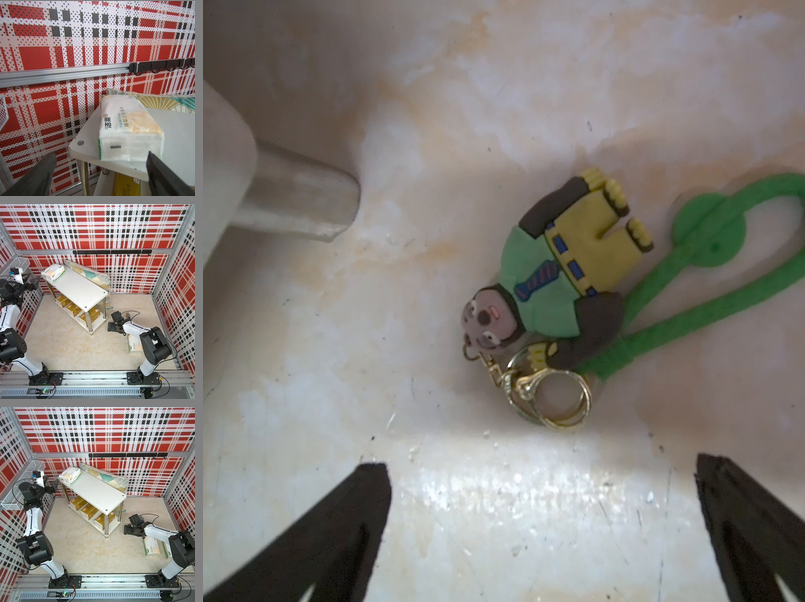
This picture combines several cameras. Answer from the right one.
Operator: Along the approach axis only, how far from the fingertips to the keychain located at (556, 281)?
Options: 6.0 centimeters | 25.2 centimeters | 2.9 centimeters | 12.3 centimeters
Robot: 2.9 centimeters
